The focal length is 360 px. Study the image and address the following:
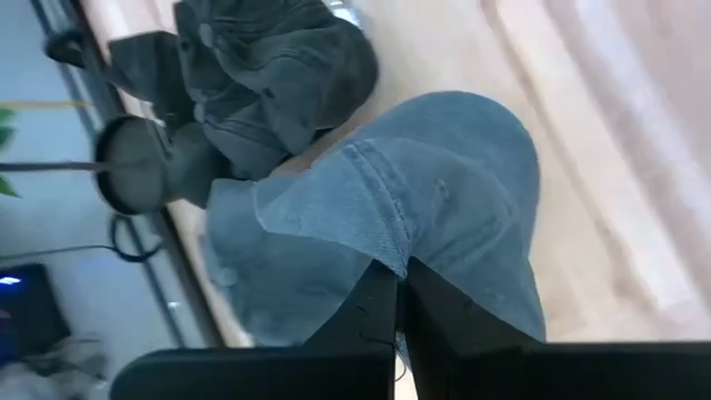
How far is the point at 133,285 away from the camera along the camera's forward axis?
1.698 m

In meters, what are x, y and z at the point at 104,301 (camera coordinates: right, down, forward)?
(-1.268, 0.490, 1.781)

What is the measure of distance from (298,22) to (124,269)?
1.837m

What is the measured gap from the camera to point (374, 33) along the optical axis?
0.405 meters

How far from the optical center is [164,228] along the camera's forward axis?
520mm

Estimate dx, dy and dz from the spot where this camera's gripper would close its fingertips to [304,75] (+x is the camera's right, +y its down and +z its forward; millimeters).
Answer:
(-48, -112, 149)

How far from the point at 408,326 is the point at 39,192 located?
8.043 feet

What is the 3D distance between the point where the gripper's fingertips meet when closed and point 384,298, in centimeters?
3.4

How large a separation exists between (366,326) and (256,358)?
0.106 ft

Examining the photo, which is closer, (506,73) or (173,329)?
(506,73)

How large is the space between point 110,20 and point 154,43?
28.5 cm

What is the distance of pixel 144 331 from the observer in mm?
1699

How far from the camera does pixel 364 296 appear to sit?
0.253 ft

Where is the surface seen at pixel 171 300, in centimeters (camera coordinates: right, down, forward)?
(-84.6, 43.9, 161.8)

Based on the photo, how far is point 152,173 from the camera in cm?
42.3

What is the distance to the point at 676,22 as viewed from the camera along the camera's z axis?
314 millimetres

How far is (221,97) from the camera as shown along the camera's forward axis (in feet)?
1.065

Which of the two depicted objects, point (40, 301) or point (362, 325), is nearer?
point (362, 325)

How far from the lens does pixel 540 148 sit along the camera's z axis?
35.9 cm

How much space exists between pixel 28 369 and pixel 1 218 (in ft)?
2.808

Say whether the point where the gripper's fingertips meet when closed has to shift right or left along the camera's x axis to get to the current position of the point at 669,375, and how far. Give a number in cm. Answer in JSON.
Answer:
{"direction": "right", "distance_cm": 2.0}

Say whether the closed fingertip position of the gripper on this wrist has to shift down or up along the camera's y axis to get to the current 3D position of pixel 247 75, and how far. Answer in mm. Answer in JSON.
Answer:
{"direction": "up", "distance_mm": 113}

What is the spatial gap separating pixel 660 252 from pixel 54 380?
269.6 cm

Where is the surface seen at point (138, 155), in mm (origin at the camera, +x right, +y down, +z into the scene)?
(-263, -58, 427)

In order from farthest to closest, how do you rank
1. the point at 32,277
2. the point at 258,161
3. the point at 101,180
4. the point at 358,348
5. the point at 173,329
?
1. the point at 32,277
2. the point at 173,329
3. the point at 101,180
4. the point at 258,161
5. the point at 358,348

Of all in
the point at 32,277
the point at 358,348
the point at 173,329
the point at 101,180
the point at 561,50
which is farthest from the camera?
the point at 32,277
